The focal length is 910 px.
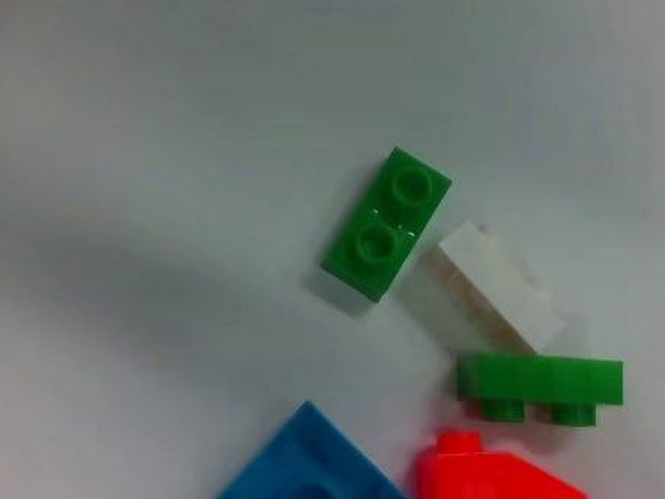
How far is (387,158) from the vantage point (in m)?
0.206

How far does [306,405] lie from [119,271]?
0.050 meters

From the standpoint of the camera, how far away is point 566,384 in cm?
19.4

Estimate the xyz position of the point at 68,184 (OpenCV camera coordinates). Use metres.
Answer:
(-0.058, -0.014, 0.200)

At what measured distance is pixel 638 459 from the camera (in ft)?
0.676

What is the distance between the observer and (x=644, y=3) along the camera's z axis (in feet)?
0.757

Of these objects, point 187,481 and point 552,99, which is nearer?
point 187,481

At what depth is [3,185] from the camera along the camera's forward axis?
0.197 metres

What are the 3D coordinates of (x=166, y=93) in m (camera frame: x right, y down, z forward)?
(-0.038, -0.036, 0.207)

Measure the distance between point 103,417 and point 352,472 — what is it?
0.053 metres

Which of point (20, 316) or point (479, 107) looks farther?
point (479, 107)

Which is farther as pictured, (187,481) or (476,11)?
(476,11)

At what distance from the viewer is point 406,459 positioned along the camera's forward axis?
0.199 meters

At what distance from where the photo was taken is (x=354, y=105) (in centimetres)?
21.4

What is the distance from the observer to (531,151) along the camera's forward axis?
21.8cm

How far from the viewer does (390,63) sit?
217 mm

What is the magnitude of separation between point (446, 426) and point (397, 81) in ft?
0.263

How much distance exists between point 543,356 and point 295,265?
0.056 m

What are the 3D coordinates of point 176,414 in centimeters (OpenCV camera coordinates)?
(-3.3, 3.5, 19.3)

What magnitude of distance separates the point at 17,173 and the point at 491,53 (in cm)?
11.4

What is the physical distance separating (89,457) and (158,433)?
1.5cm
